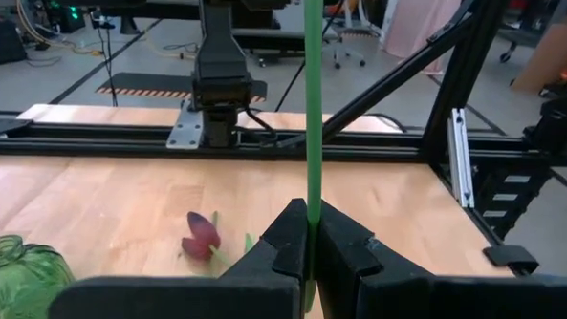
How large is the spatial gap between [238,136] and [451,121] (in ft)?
1.131

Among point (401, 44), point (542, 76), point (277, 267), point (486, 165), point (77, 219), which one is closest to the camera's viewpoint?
point (277, 267)

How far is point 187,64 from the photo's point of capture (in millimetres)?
3341

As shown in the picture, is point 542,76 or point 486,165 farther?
point 542,76

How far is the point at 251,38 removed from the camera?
38.46 inches

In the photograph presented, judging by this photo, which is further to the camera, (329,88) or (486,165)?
(329,88)

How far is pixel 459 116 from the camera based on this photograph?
49.2cm

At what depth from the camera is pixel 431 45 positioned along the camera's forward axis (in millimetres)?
439

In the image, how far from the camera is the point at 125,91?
8.725ft

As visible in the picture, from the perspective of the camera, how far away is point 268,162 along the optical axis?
513 millimetres

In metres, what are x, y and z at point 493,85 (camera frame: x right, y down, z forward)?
(2.440, -0.859, 3.610)

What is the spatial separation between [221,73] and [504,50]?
577.0 centimetres

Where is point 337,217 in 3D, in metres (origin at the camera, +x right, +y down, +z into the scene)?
(0.015, 0.016, 0.088)

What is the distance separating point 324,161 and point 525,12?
516.3cm

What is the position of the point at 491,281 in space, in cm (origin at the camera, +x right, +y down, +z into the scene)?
(2.4, 1.4, 3.5)

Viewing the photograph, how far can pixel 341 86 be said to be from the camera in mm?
3156

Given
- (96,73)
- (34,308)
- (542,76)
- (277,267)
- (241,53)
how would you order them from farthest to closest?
(542,76), (96,73), (241,53), (34,308), (277,267)

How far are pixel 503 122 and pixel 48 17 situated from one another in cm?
524.8

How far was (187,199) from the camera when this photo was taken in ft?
1.393

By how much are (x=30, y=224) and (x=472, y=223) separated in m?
0.572

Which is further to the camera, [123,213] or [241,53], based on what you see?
[241,53]

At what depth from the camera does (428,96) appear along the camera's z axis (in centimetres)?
316.8

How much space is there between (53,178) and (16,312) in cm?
24.3
